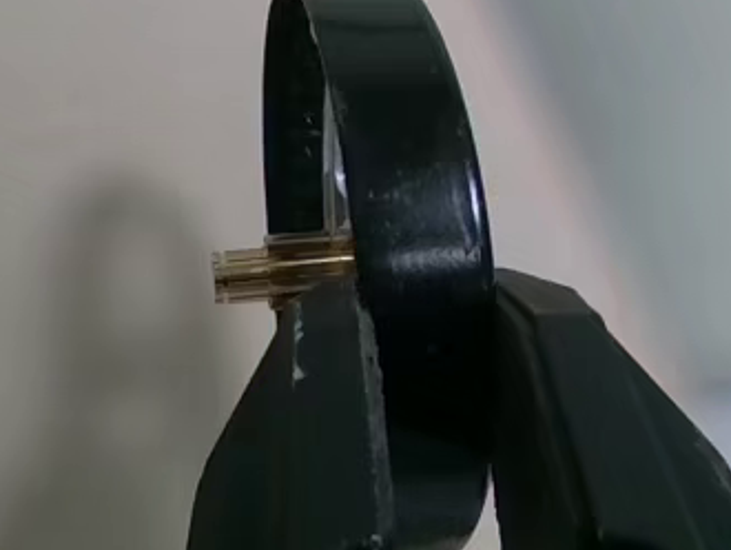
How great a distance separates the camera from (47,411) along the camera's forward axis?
13.2 cm

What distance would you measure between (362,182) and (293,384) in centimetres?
2.5

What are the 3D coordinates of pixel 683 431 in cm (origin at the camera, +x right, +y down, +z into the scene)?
(2.5, 1.2, 7.3)

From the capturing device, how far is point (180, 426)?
0.159m

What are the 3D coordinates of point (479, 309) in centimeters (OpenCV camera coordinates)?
(1.1, 0.3, 8.9)

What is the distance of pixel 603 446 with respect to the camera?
70 millimetres

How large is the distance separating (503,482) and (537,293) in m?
0.018

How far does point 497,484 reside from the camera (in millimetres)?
87

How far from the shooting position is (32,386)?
131 mm

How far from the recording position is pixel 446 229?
0.089 metres

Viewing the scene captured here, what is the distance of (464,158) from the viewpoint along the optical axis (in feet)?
0.299

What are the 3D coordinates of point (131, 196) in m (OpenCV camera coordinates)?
(-0.044, -0.015, 0.164)

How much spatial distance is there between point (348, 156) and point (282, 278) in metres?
0.031

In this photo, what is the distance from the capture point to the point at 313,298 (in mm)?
86

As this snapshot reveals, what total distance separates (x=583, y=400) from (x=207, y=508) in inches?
1.23

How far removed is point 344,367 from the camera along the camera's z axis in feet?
0.250
